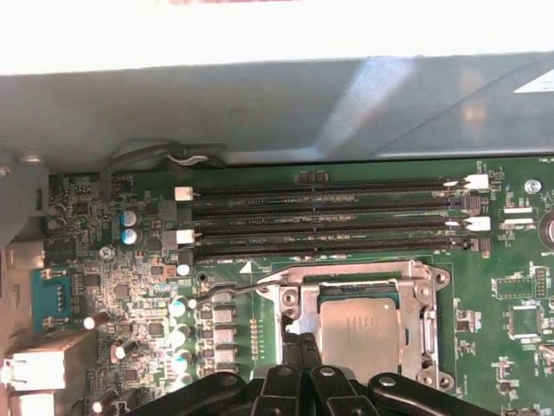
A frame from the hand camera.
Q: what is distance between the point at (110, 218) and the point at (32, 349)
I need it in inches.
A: It comes to 2.7 in.
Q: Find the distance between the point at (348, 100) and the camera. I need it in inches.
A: 3.7 in, roughly.
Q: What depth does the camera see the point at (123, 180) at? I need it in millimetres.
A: 180 mm from the camera.
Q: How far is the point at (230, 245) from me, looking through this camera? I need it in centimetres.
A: The point at (230, 245) sits about 17.9 cm away.
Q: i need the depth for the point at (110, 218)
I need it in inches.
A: About 7.1 in from the camera.
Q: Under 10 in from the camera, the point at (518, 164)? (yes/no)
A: Yes
